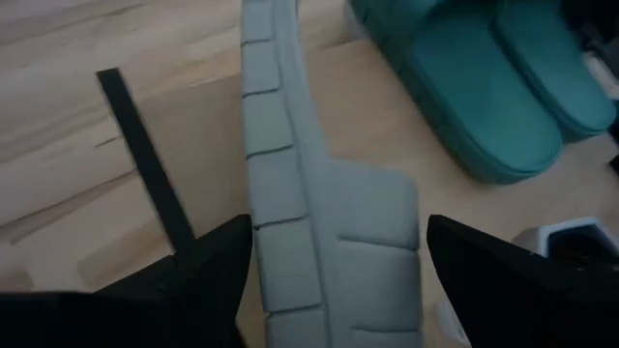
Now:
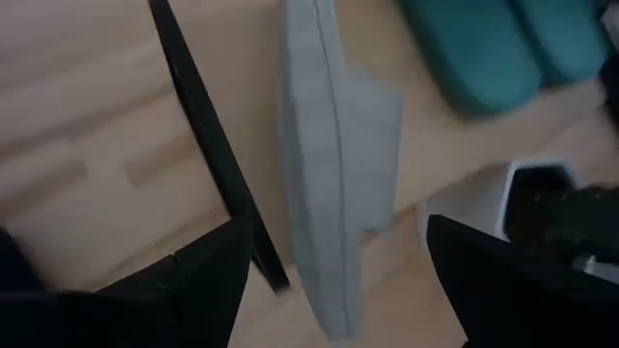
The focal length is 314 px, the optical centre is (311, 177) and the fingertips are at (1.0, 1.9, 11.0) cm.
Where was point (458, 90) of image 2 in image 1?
[474, 154]
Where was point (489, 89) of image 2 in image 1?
[509, 150]
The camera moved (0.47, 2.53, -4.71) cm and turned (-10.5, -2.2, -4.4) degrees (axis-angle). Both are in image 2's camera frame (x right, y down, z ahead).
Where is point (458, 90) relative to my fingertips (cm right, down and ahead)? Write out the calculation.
In image 1: (474, 154)
Lens distortion: small
With the camera's turn undone = (474, 154) rotated by (10.5, 2.2, 4.4) degrees = (498, 107)
Disparity in x = 498 - 458 = 40 px
Pixels from centre = 498 - 311 = 187 px
Depth = (focal length × move right - pixels from centre × move ahead) / disparity = (314 × 0.47 - 187 × (-4.71)) / 40 = (147.58 - (-880.77)) / 40 = 1028.35 / 40 = 25.7 cm
Right of the camera = (x - centre x) × depth / focal length = (458 - 311) × 25.7 / 314 = 12.0 cm
Down from the camera = (y - centre y) × depth / focal length = (90 - 177) × 25.7 / 314 = -7.1 cm
Offset = (right, down, depth) - fingertips = (12.0, -7.1, 25.7) - (1.0, 1.9, 11.0) = (11.0, -9.0, 14.7) cm
If I closed now, would that point be between the fingertips? no
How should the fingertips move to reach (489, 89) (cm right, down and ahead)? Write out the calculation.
In image 1: (509, 150)
Lens distortion: small
With the camera's turn undone = (509, 150) rotated by (10.5, 2.2, 4.4) degrees = (536, 106)
Disparity in x = 536 - 489 = 47 px
Pixels from centre = 536 - 311 = 225 px
Depth = (focal length × move right - pixels from centre × move ahead) / disparity = (314 × 0.47 - 225 × (-4.71)) / 47 = (147.58 - (-1059.75)) / 47 = 1207.33 / 47 = 25.7 cm
Right of the camera ≈ 14.7 cm
Down from the camera ≈ -7.3 cm
Offset = (right, down, depth) - fingertips = (14.7, -7.3, 25.7) - (1.0, 1.9, 11.0) = (13.7, -9.2, 14.7) cm
If I closed now, would that point be between the fingertips? no
